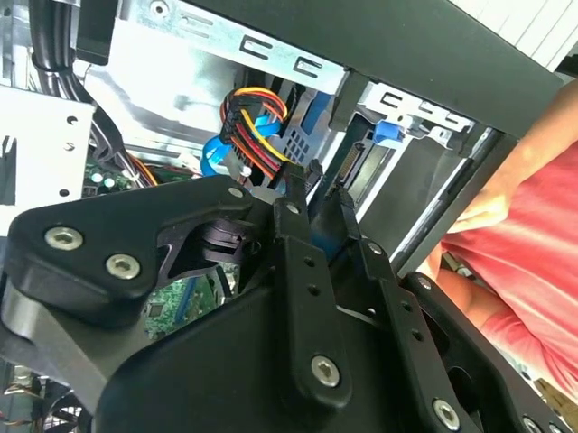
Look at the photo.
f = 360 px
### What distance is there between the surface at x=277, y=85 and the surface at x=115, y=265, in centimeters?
21.0

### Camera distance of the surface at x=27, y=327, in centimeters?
6.6

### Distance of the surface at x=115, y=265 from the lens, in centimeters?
6.7

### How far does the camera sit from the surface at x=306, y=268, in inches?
3.4

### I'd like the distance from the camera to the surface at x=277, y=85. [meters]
0.250

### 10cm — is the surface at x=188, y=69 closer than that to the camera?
no

